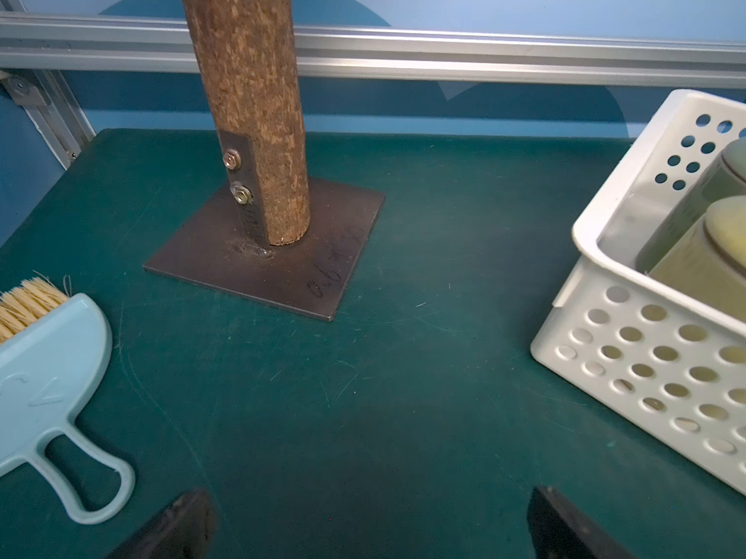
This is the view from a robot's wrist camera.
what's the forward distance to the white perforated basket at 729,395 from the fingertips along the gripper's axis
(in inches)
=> 1.8 inches
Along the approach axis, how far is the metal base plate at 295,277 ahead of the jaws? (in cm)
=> 14.8 centimetres
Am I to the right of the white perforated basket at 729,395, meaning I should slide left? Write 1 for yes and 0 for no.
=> 0
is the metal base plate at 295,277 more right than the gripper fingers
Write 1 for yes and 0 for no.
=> 0
